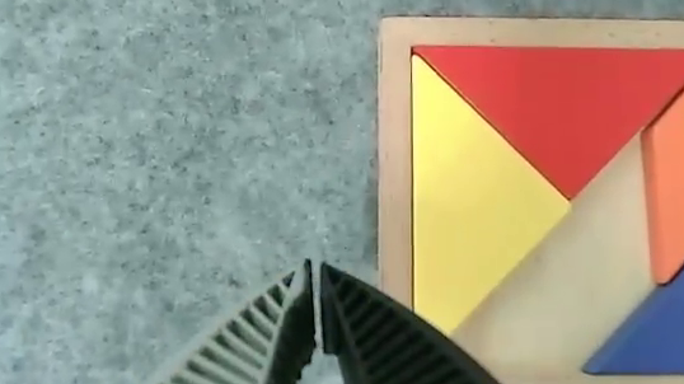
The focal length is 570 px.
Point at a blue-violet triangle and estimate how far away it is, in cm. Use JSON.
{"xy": [683, 323], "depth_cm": 17.5}
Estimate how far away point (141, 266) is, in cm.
18.1
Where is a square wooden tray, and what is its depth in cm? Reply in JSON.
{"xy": [394, 192], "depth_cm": 17.6}
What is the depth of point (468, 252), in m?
0.17
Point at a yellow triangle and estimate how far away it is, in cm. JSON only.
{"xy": [467, 201], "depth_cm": 17.5}
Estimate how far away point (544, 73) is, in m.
0.18
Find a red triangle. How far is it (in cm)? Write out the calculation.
Pixel: (556, 104)
Opposite edges: (560, 189), (562, 48)
Size in the image = √((562 − 560)² + (189 − 48)²) = 141 px
Physical size ≈ 4.5 cm
Distance = focal length × physical size / size in the image = 570 × 4.5 / 141 = 18.2 cm
